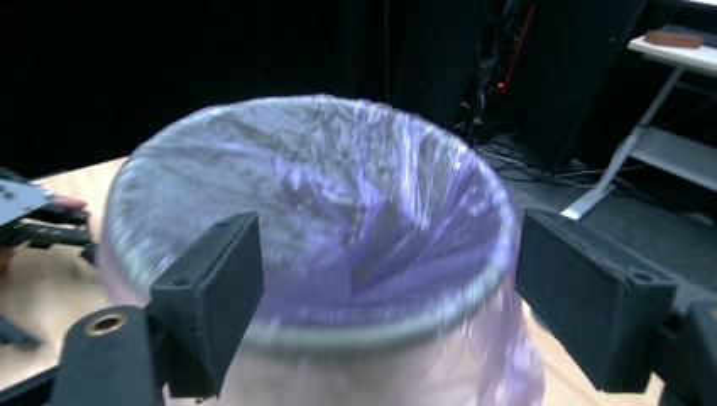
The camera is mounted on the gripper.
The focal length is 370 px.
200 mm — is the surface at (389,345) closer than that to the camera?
yep
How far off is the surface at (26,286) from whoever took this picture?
356 mm
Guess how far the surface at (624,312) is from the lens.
66 mm
